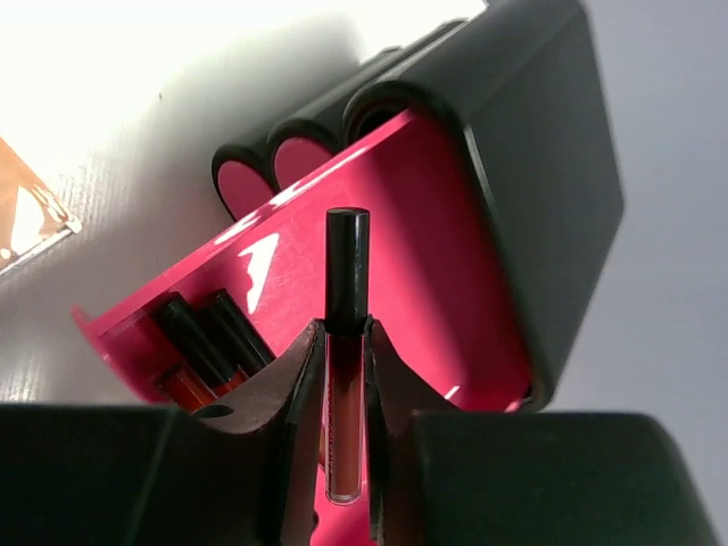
Estimate the real-world distance between the spot at pixel (424, 299) and the spot at pixel (428, 42).
Answer:
15.7 centimeters
What's the depth to the spot at pixel (306, 455)?
Answer:
9.0 centimeters
Guess how far the spot at pixel (705, 131) is from the lens.
Answer:
41.8 centimeters
